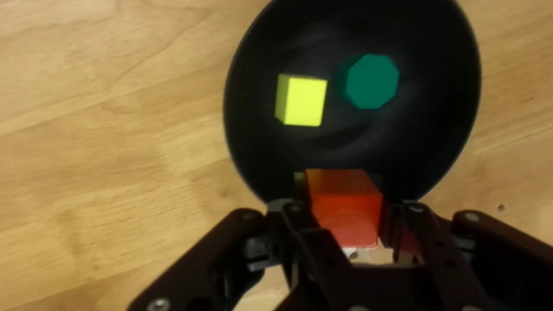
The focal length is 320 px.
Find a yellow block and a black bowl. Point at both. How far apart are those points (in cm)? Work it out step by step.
Yellow block: at (300, 90), depth ~ 23.2 cm
Black bowl: at (400, 141), depth ~ 25.1 cm
Gap in the image plane ~ 8.8 cm
Depth gap = 25.1 - 23.2 = 1.9 cm
Total distance = sqrt(gap in the image plane**2 + depth gap**2) = sqrt(8.8**2 + 1.9**2) = 9.0 cm
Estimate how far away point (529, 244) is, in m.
0.104
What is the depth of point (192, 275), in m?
0.089
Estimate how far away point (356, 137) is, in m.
0.273
